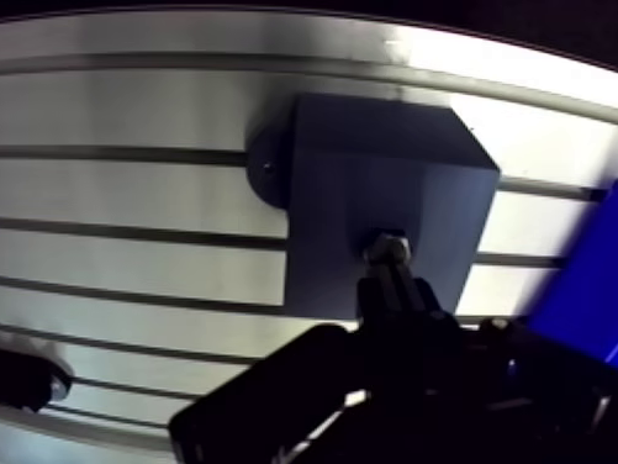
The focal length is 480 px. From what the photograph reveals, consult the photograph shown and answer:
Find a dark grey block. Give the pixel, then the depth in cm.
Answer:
(379, 173), 16.0 cm

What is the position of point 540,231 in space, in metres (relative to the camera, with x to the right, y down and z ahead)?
(0.136, -0.001, 0.255)

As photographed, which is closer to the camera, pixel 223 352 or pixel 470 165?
pixel 470 165

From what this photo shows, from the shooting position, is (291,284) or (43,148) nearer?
(291,284)

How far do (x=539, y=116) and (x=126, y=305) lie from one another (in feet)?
0.884

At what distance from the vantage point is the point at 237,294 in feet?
0.923

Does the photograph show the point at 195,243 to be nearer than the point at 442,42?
No

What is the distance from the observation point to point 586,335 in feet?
0.758

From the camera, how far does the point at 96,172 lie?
23.6 cm

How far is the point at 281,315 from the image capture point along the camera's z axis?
0.959 ft

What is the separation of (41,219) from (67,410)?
21.3 cm

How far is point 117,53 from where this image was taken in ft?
0.675

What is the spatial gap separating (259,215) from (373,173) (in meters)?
0.103

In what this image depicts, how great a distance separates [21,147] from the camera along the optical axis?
23.2 centimetres

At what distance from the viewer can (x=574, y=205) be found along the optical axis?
0.245m

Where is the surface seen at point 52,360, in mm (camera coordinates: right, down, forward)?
(-203, 102, 326)

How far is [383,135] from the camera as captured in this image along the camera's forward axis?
6.83 inches

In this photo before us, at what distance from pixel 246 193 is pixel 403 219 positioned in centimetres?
10.1
